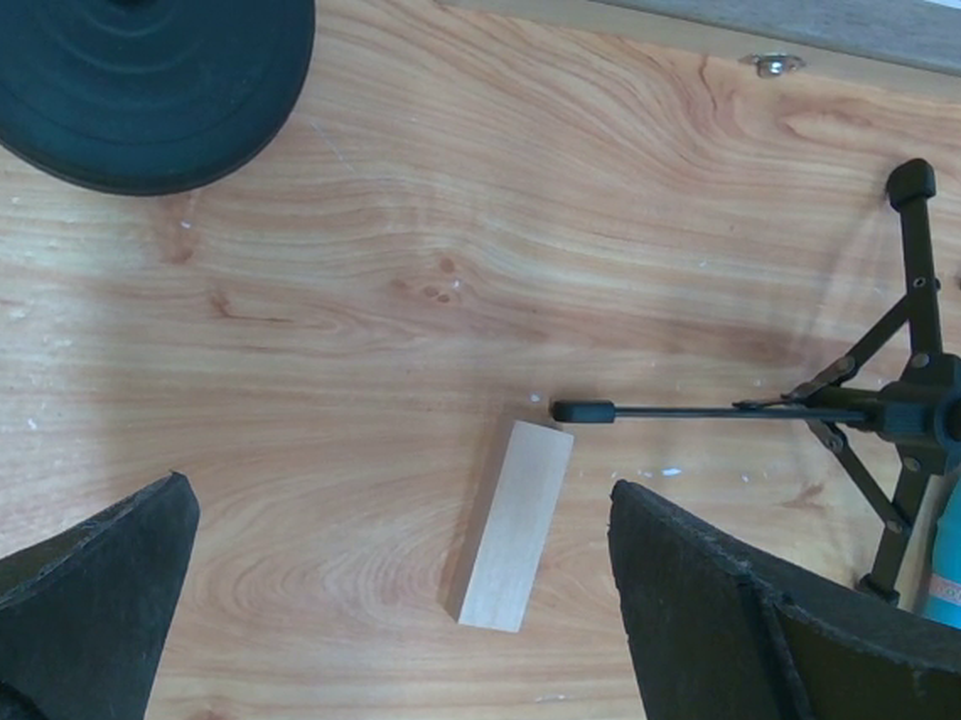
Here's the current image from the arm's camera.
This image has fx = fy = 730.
Is the gap between the fingertips and the wooden block @ 493,582 smaller than 5 cm? Reply YES or NO. -> NO
The tripod stand @ 929,413 sideways from the fingers: how far in centimetres? -> right 17.5 cm
Determine if the end effector, advanced 13 cm along its pointing direction, would still be short of the tripod stand @ 929,413. Reply YES or NO. -> NO
